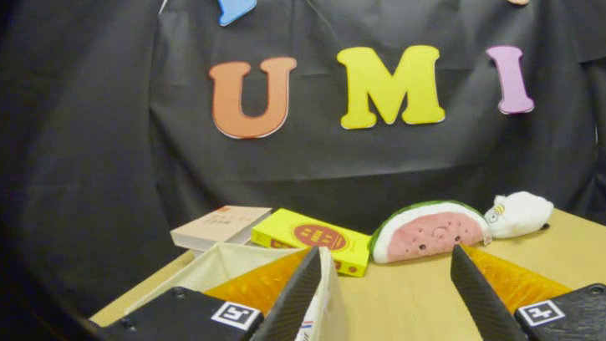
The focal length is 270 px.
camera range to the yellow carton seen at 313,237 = 61.0 cm
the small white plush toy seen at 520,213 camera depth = 49.7 cm
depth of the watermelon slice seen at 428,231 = 54.0 cm
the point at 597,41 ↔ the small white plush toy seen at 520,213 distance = 94.2 cm
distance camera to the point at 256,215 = 73.5 cm
